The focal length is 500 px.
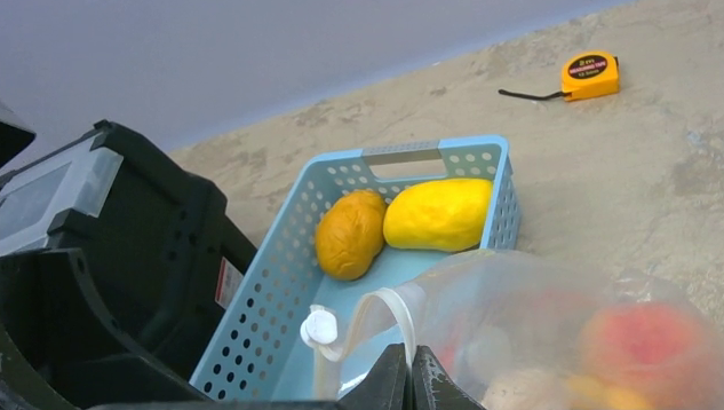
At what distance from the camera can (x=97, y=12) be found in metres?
0.74

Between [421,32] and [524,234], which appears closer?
[524,234]

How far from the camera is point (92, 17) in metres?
0.75

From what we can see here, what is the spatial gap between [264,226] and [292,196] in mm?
151

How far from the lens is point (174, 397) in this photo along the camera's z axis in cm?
22.7

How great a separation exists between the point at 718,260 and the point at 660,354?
99 millimetres

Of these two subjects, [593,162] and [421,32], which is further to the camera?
[421,32]

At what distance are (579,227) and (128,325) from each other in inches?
14.20

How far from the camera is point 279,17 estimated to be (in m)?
0.70

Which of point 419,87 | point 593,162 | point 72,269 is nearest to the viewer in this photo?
point 72,269

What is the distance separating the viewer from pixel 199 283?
42.9 centimetres

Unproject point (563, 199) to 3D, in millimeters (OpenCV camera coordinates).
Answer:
(182, -5, 432)

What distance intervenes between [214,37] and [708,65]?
62.1cm

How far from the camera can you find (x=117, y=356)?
224 millimetres

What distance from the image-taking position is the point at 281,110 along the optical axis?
2.609 feet

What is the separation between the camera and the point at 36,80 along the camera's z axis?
0.86 meters

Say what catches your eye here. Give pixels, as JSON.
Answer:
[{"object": "zipper strip", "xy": [398, 312]}]

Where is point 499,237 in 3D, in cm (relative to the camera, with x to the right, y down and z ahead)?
(10.4, 2.5, 36.8)
